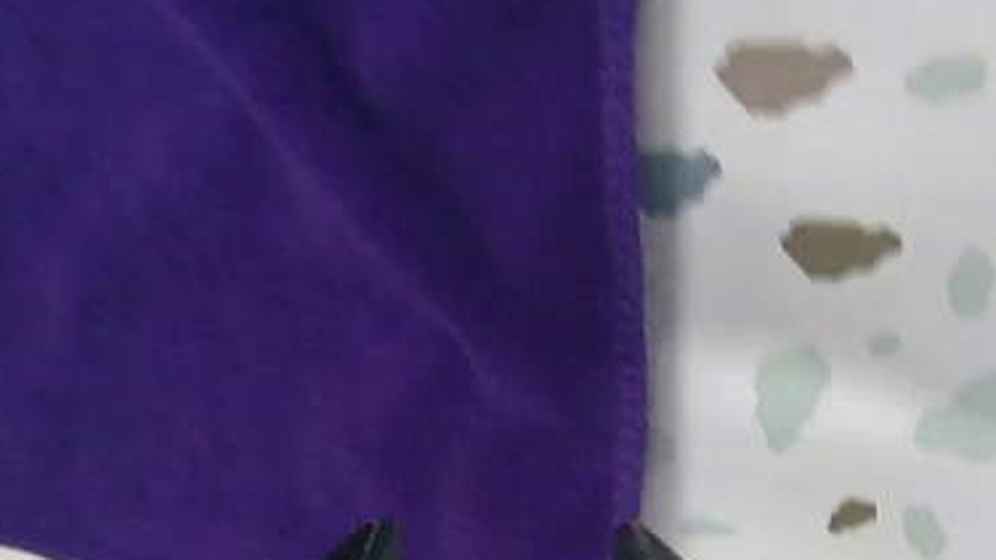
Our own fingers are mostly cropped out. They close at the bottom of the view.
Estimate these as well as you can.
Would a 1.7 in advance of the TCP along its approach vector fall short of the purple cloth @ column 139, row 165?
Yep
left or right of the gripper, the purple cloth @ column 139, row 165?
Left
